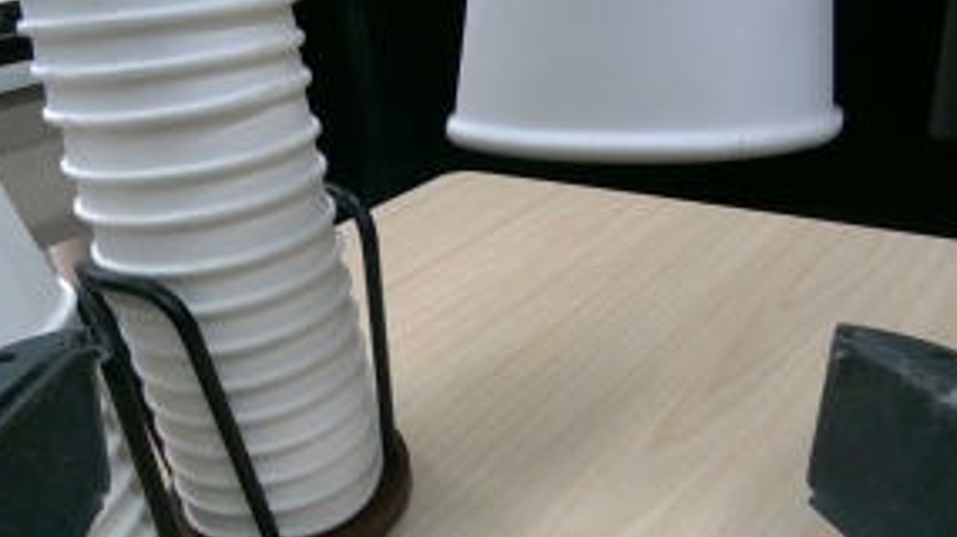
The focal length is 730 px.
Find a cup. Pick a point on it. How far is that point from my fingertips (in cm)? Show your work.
Where the fingertips would meet: at (461, 344), depth: about 11.4 cm
Cup: at (649, 18), depth: about 13.5 cm
Forward = object depth - fingertip depth = 13.5 - 11.4 = 2.1 cm
Right of the fingertips: about 3.7 cm
Down from the fingertips: about -5.9 cm
Straight-line distance = sqrt(forward^2 + right^2 + down^2) = sqrt(2.1^2 + 3.7^2 + (-5.9)^2) = 7.3 cm
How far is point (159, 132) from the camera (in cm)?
20.9
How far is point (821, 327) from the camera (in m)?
0.378
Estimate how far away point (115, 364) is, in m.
0.207
